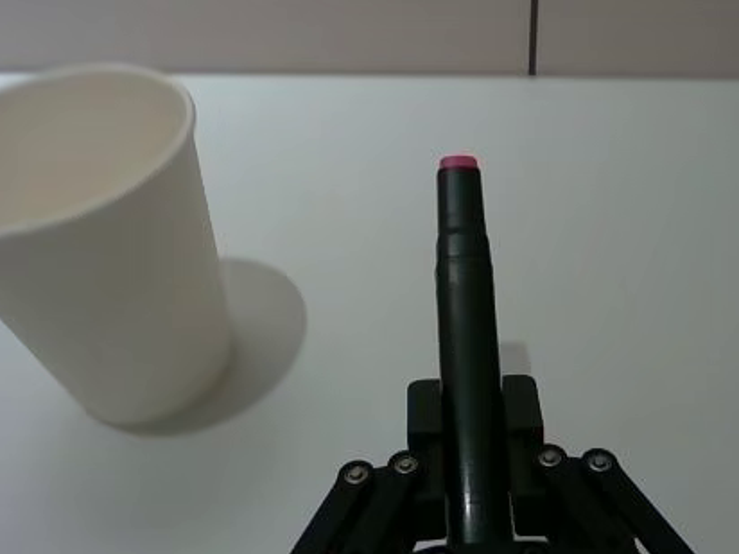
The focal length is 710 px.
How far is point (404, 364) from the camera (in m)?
0.30
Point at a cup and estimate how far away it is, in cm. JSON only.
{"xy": [54, 190], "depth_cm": 26.2}
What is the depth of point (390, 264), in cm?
34.0
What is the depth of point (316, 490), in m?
0.27
